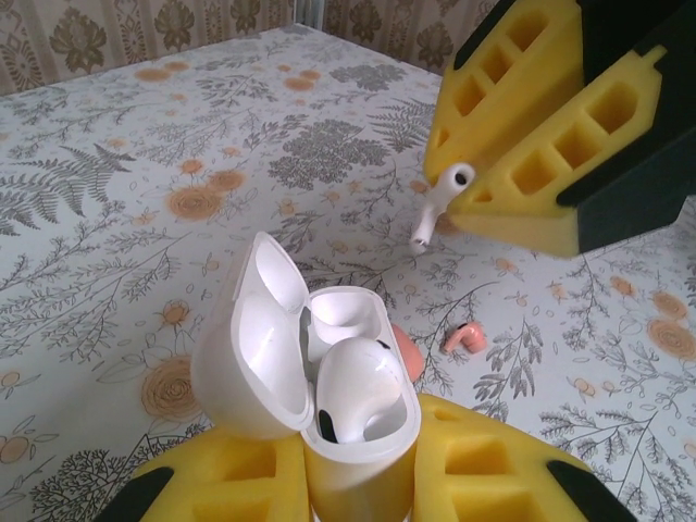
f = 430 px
A grasp on the seated earbud at (361, 377) requires a jaw opening of about 14 mm.
The distance between the lens and the charging case is 75 mm.
